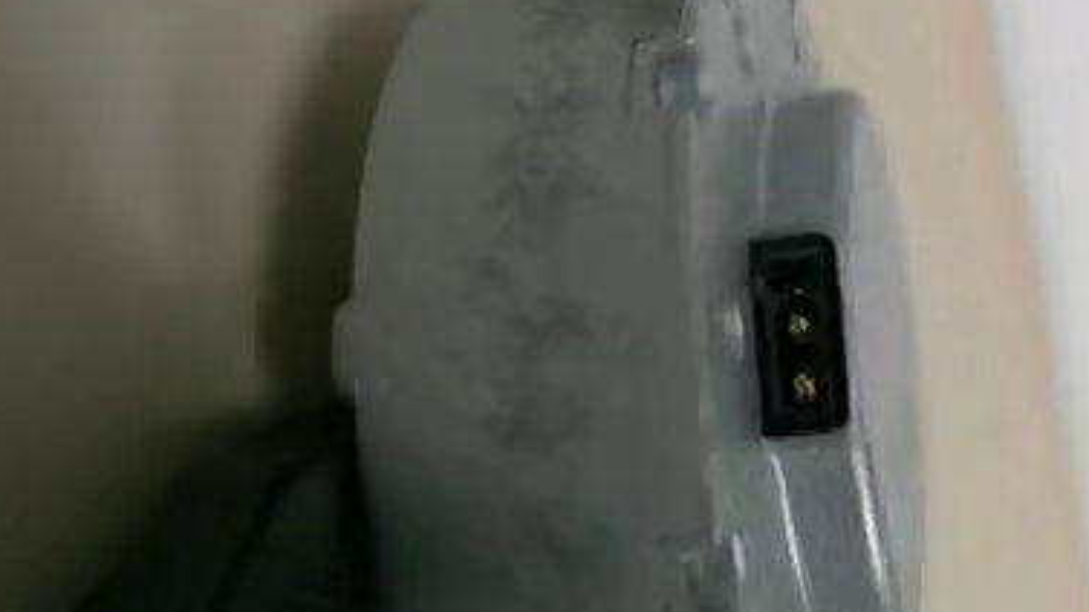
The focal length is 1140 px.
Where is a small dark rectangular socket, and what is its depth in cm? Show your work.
Location: (792, 333)
Edge pixels: (790, 238), (807, 434)
Size in pixels = √((807 - 790)² + (434 - 238)²) = 197 px
Physical size ≈ 1.4 cm
Depth = focal length × physical size / size in pixels = 1140 × 1.4 / 197 = 8.1 cm
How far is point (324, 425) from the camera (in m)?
0.084
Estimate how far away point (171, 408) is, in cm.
8.8
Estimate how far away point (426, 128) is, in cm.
8.6
